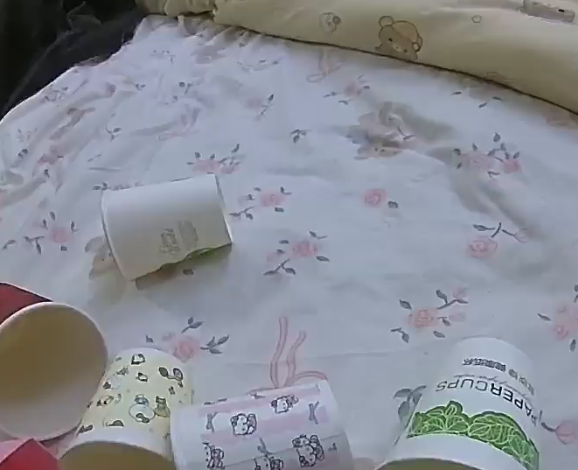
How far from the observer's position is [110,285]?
39.5cm

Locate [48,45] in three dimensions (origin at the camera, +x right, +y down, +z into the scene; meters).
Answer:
(-0.469, -0.409, 0.971)

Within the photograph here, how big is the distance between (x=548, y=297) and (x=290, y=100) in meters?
0.341

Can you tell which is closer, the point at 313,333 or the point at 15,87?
the point at 313,333

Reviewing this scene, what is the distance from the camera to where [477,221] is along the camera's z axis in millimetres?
351

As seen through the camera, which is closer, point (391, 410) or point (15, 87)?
point (391, 410)

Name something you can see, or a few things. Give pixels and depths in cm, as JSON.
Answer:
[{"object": "green-print cup", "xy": [465, 447], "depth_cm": 17.2}, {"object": "pink-print cup", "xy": [264, 460], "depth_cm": 20.2}]

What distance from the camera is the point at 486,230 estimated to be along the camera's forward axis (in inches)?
13.50

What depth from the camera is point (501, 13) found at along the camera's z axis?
445mm

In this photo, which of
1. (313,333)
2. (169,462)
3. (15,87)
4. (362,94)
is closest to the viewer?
(169,462)

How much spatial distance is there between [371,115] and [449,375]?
1.037 feet

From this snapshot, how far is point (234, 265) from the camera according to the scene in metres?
0.377

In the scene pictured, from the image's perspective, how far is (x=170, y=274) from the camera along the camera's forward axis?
0.387 metres

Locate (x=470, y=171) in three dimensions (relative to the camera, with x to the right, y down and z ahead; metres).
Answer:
(0.134, -0.051, 0.387)

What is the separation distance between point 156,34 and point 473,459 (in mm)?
845

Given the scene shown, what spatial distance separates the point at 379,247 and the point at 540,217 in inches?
4.45

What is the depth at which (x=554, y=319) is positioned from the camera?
0.909ft

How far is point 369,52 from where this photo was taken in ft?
1.891
